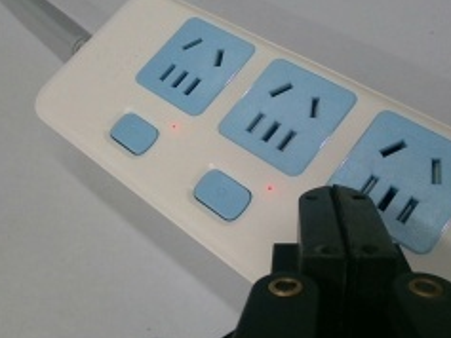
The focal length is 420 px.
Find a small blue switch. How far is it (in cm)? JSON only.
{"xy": [219, 192], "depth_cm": 12.5}
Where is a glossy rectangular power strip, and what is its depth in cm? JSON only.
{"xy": [214, 118], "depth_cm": 13.6}
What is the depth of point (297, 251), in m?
0.087
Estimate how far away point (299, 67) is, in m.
0.138
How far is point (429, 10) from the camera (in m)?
0.172
